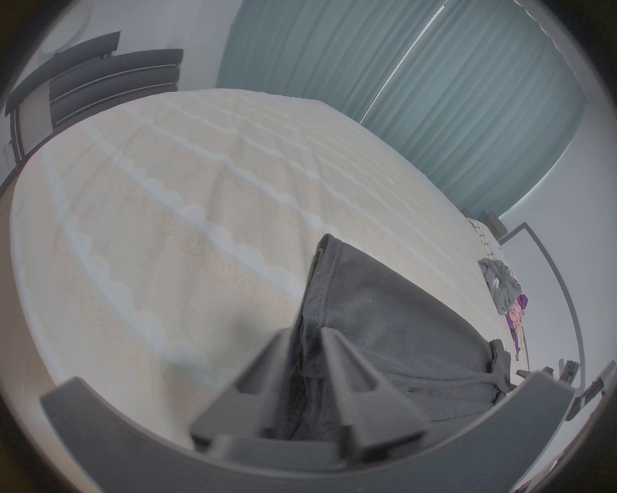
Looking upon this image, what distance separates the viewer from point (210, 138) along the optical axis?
0.587 ft

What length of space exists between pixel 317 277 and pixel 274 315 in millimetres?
43

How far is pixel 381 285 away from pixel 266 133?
293 mm

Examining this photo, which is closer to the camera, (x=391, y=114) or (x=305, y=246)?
(x=305, y=246)

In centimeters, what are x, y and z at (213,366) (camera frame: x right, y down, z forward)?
(-5.2, 6.6, 7.2)

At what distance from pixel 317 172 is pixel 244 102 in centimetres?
32.1

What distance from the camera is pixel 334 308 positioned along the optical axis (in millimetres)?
120

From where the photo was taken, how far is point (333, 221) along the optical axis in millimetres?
183

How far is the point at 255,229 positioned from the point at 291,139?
0.231m

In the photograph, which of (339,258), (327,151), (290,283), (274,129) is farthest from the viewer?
(327,151)

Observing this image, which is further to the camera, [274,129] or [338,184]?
[274,129]

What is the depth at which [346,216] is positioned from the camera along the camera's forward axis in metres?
0.201

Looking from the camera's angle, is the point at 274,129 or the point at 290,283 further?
the point at 274,129

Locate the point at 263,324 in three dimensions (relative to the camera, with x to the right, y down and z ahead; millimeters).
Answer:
(-28, 49, 98)

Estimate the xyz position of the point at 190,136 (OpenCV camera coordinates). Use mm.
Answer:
(-155, -145, 165)

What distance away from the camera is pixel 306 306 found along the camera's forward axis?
114 millimetres

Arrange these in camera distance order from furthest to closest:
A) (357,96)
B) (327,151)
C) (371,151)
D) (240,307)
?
(357,96)
(371,151)
(327,151)
(240,307)

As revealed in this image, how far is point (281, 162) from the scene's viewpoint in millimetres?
208

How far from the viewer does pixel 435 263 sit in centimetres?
25.7

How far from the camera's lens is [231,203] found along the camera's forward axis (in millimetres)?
136

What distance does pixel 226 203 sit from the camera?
0.439 feet

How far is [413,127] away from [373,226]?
58.26 inches
